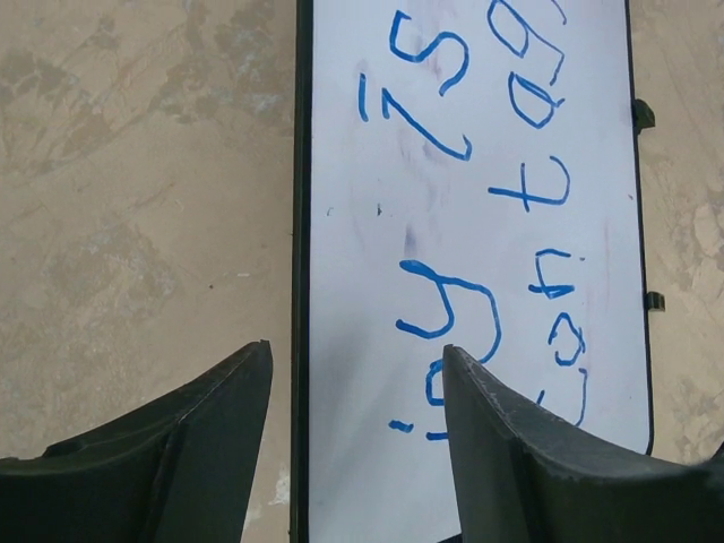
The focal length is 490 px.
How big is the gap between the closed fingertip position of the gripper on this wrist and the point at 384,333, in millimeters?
59

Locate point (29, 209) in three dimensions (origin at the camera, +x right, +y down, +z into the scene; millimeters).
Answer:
(-246, -46, 367)

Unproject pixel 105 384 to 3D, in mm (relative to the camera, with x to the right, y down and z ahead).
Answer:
(-185, 81, 355)

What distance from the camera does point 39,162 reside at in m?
0.37

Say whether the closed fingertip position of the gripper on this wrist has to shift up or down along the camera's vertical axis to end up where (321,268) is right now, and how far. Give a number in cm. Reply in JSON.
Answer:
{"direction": "up", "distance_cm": 2.7}

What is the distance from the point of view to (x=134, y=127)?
37.9cm

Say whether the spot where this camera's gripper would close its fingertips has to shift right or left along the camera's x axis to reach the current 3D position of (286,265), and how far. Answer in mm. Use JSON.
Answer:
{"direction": "left", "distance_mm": 55}

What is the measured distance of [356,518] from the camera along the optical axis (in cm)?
19.0

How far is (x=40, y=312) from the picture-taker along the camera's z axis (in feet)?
1.18

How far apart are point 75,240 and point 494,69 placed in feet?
1.04

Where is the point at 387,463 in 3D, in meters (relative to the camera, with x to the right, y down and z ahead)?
(0.011, 0.080, 0.201)

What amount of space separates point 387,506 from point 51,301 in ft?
0.97

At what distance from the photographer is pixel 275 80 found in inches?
15.37

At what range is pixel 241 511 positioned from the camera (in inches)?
4.70

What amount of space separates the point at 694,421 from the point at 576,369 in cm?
17.2

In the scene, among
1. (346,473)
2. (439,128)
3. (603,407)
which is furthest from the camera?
(603,407)

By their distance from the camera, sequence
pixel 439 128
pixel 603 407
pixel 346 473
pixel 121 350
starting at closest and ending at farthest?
pixel 346 473 → pixel 439 128 → pixel 603 407 → pixel 121 350

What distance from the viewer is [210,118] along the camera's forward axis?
1.258ft

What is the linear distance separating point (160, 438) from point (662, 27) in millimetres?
514

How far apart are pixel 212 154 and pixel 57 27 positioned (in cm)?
15.7

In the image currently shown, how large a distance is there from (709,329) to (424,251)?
0.31 metres

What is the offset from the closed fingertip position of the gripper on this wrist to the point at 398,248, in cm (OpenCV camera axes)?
(1.9, -3.6, 6.8)

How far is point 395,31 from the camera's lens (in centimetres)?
22.7

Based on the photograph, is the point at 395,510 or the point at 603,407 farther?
the point at 603,407

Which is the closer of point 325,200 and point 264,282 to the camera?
point 325,200

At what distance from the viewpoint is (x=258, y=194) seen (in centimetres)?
37.9

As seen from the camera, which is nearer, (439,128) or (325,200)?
(325,200)
